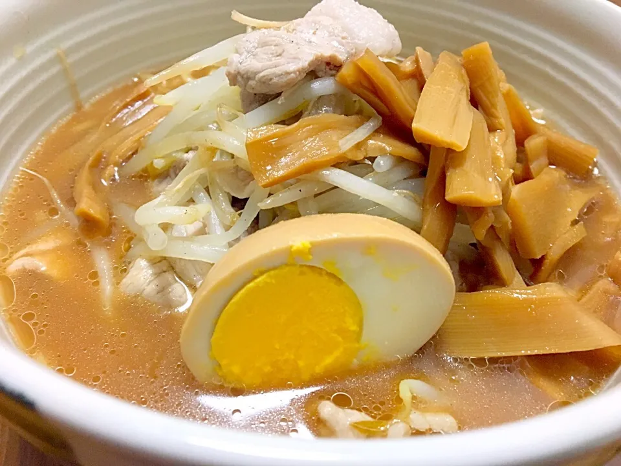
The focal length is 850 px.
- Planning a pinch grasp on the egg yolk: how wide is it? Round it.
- 3 cm
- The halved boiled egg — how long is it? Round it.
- 5 cm
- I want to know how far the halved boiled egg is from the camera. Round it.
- 17 cm
